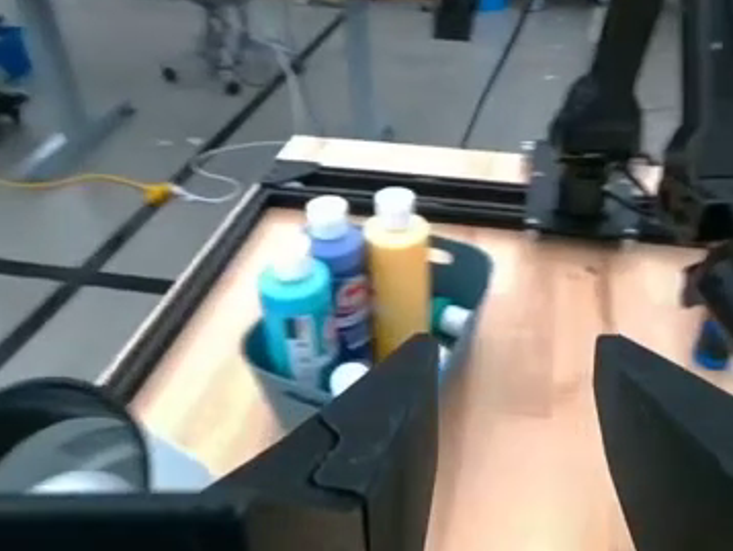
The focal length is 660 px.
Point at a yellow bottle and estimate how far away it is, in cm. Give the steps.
Position in the image: (398, 230)
Edge pixels: (368, 274), (427, 273)
Size in the image = √((427 − 368)² + (274 − 273)²) = 59 px
Physical size ≈ 4.6 cm
Distance from the camera = focal length × physical size / size in the image = 660 × 4.6 / 59 = 51.5 cm
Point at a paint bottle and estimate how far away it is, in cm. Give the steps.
Position in the image: (297, 320)
Edge pixels: (265, 316), (332, 309)
Size in the image = √((332 − 265)² + (316 − 309)²) = 67 px
Physical size ≈ 4.6 cm
Distance from the camera = focal length × physical size / size in the image = 660 × 4.6 / 67 = 45.3 cm
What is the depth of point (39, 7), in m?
2.436
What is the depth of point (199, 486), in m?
0.312
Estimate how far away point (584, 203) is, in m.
0.731
